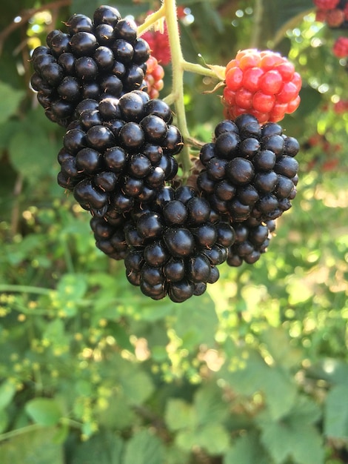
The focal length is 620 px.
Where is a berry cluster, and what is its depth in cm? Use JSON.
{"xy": [149, 146], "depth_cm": 11.2}
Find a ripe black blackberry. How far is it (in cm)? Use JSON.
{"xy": [118, 153], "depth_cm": 10.9}
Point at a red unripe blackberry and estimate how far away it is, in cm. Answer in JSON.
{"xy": [261, 86], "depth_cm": 12.4}
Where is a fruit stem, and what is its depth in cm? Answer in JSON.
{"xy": [198, 69], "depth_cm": 12.6}
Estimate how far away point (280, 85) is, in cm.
12.5
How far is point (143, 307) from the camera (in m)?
0.187
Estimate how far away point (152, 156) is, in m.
0.112
